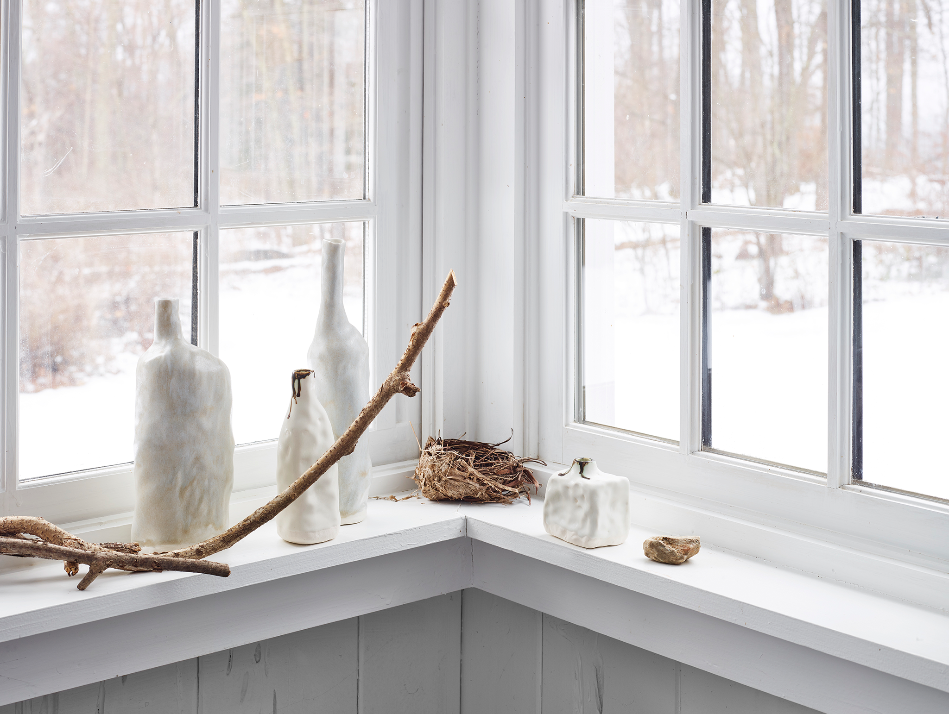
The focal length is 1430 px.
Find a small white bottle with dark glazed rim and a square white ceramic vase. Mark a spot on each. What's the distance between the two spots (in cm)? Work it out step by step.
Small white bottle with dark glazed rim: pixel (301, 457), depth ≈ 147.1 cm
Square white ceramic vase: pixel (587, 505), depth ≈ 147.5 cm
Difference across the image ≈ 30.0 cm
Depth difference = 147.5 - 147.1 = 0.4 cm
Total distance = √(difference across the image² + depth difference²) = √(30.0² + 0.4²) = 30.0 cm
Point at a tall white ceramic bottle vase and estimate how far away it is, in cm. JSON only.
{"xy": [341, 380], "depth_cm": 152.7}
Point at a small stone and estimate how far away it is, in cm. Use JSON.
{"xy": [670, 549], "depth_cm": 143.7}
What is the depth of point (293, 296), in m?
1.625
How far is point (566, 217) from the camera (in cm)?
164.7
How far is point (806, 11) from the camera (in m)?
1.411
